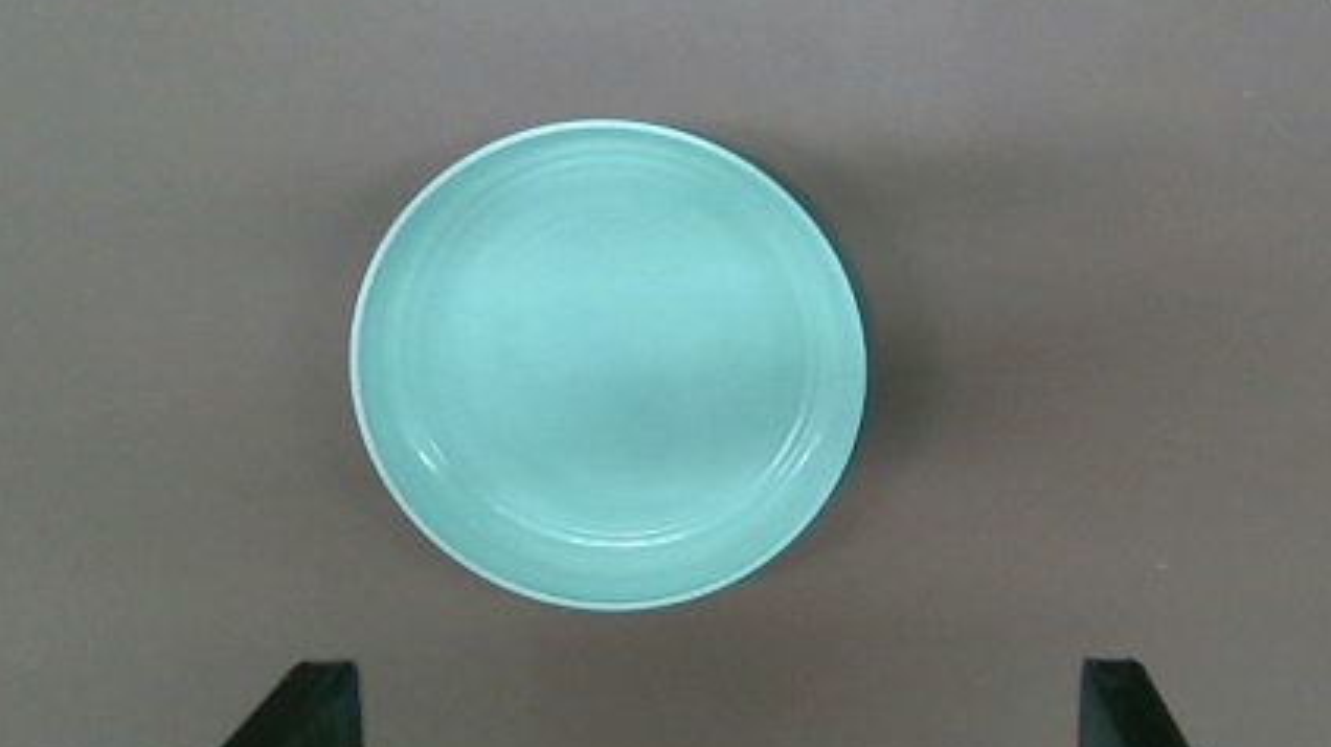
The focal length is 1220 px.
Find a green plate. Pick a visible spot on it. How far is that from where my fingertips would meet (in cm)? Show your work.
Where the fingertips would meet: at (724, 687), depth: about 16.4 cm
Green plate: at (613, 356), depth: about 48.9 cm
Ahead = object depth - fingertip depth = 48.9 - 16.4 = 32.5 cm
Right of the fingertips: about -6.5 cm
Down from the fingertips: about -1.1 cm
Distance = sqrt(ahead^2 + right^2 + down^2) = sqrt(32.5^2 + (-6.5)^2 + (-1.1)^2) = 33.2 cm
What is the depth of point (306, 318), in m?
0.49
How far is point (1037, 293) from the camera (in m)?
0.49
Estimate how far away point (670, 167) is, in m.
0.47
